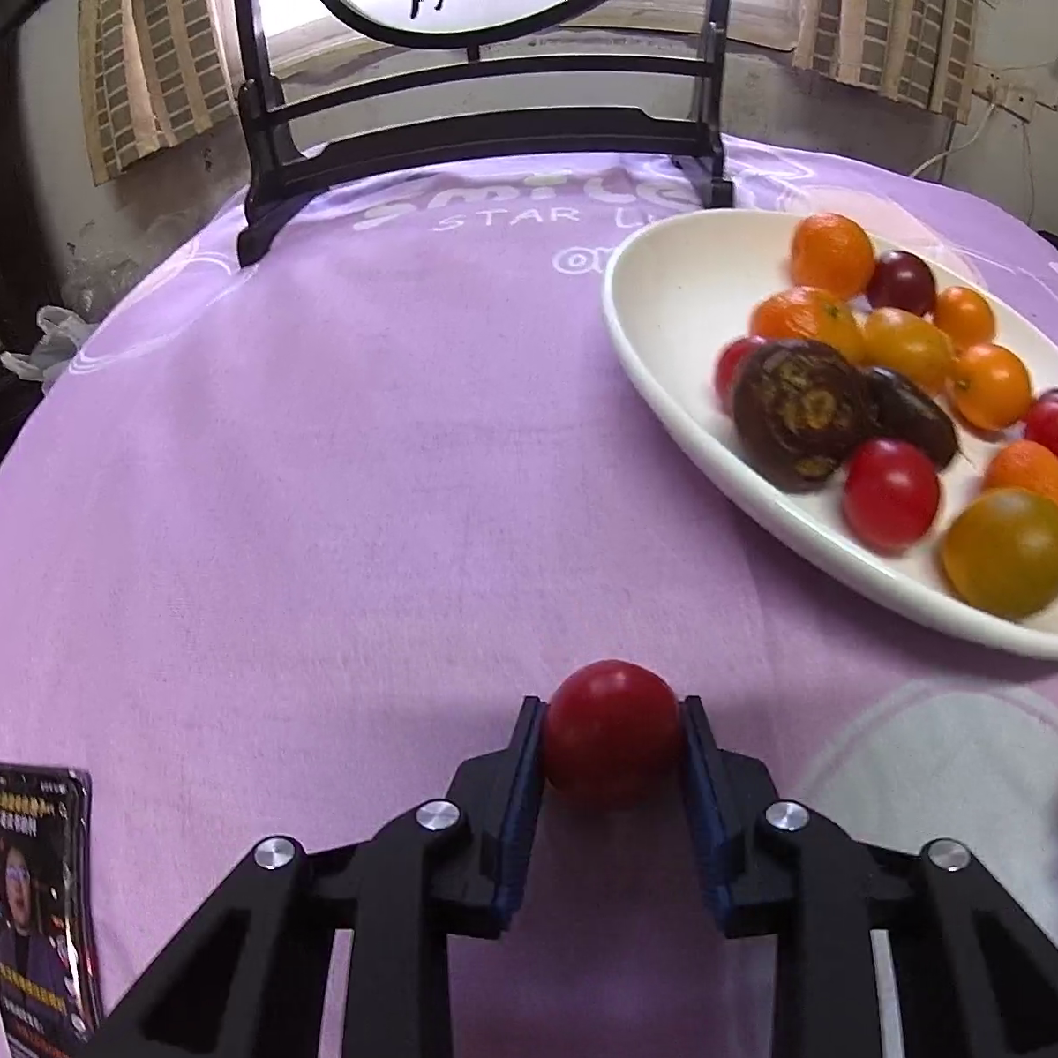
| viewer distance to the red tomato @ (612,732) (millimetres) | 100 |
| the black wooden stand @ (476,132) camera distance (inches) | 11.5 |
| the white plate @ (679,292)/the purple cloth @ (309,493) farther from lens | white plate |
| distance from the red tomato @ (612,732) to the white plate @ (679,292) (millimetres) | 186 |
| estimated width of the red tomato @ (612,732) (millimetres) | 28 |
